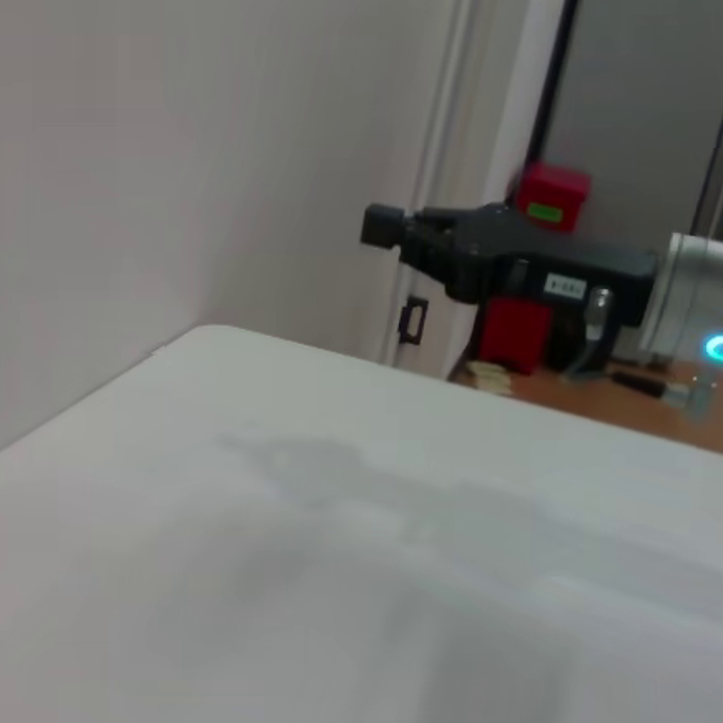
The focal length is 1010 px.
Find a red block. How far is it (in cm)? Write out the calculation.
Pixel: (552, 196)
Edges: (519, 183), (581, 207)
Size in the image = √((581 − 519)² + (207 − 183)²) = 66 px
Actual size ≈ 17.8 cm
Distance = focal length × actual size / size in the image = 1010 × 17.8 / 66 = 272.4 cm
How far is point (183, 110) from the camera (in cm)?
67.5
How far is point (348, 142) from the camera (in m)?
1.069
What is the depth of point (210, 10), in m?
0.673
